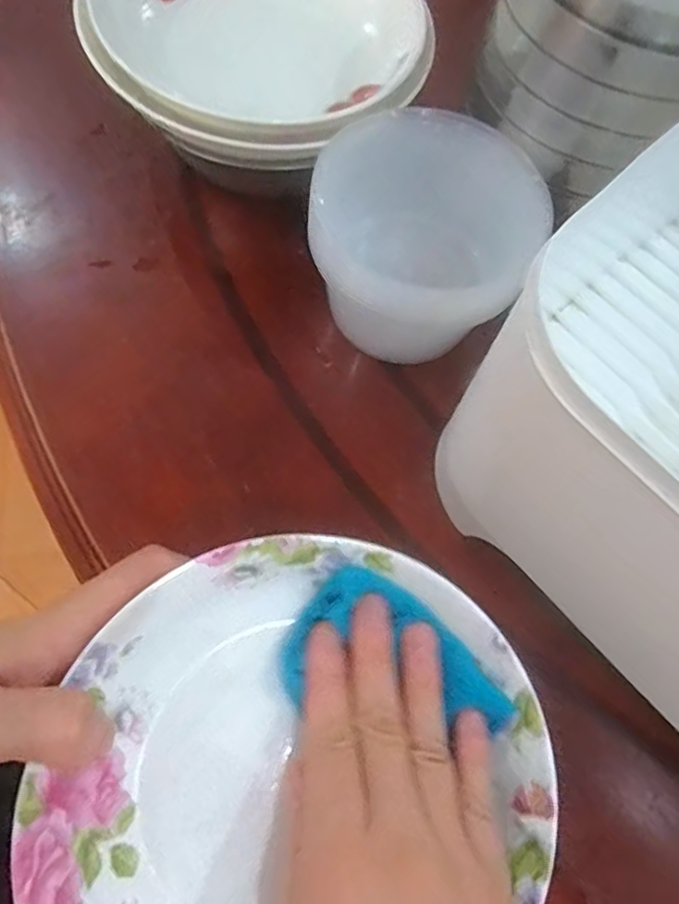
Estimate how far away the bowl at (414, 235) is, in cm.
33.6
